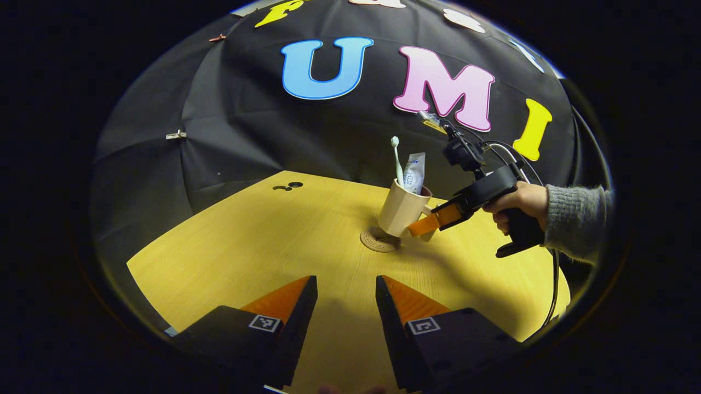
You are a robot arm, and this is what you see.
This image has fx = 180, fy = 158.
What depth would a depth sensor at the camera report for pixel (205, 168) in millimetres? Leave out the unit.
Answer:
559
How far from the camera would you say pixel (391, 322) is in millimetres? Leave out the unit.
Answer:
85
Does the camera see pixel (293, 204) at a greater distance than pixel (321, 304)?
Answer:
Yes
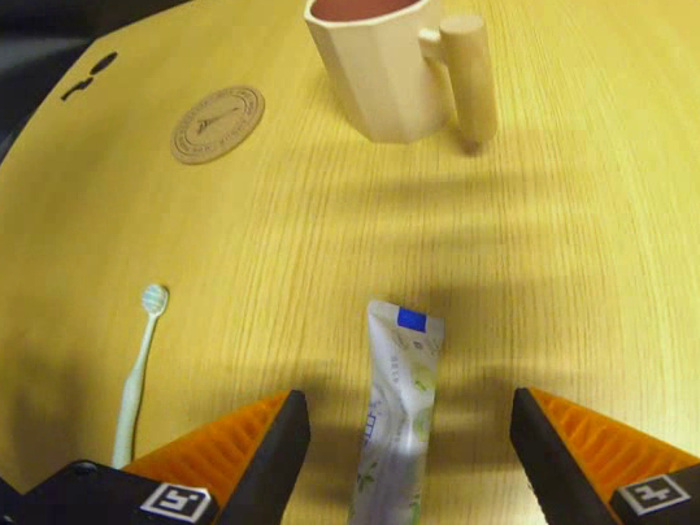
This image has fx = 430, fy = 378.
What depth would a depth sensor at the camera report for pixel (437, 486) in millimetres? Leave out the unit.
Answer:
144
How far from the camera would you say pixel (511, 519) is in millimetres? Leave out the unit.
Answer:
127
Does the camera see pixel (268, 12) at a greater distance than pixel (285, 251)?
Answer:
Yes
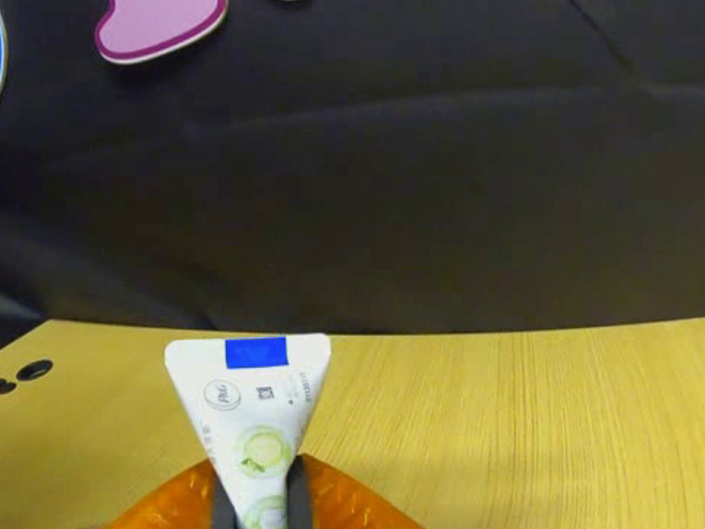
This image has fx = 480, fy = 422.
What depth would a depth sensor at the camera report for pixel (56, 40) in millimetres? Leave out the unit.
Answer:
304
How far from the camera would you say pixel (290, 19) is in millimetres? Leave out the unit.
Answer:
277
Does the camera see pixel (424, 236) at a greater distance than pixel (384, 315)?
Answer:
No
